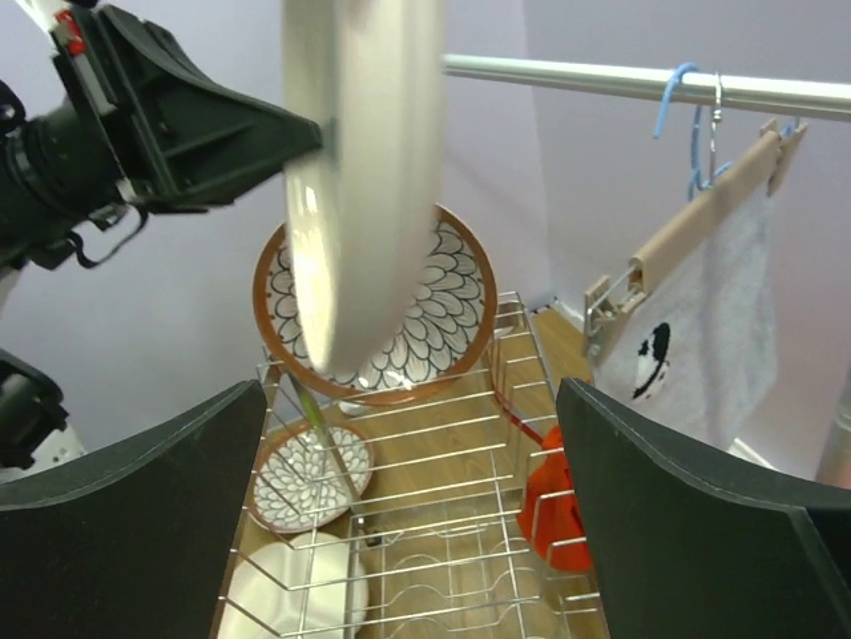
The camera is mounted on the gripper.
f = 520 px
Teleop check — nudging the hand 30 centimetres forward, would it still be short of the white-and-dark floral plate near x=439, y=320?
No
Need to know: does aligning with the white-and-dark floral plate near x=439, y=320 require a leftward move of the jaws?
No
